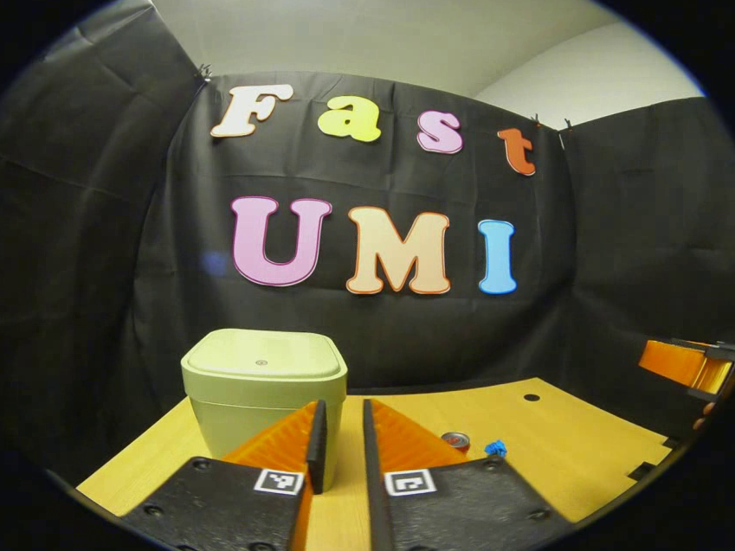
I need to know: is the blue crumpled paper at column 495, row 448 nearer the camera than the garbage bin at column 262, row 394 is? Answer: Nope.
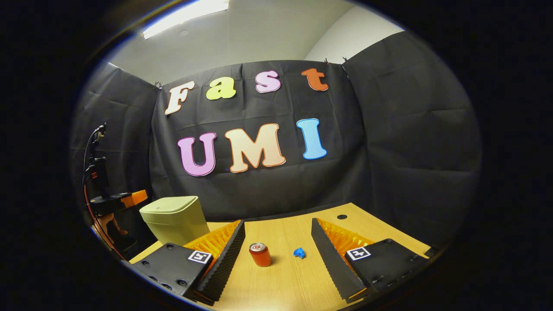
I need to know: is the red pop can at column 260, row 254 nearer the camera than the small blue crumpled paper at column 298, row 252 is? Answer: Yep.
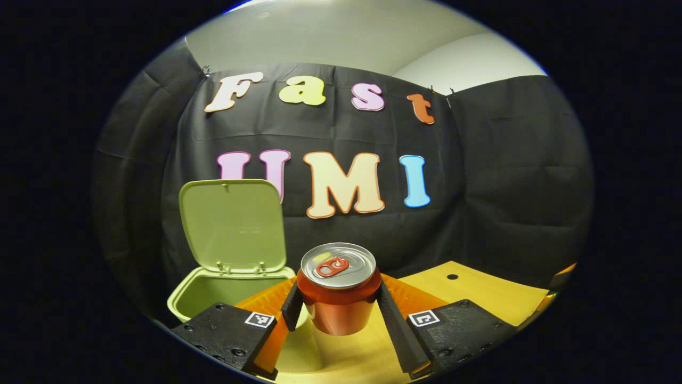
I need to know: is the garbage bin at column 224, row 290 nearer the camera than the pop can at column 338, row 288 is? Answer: Nope.
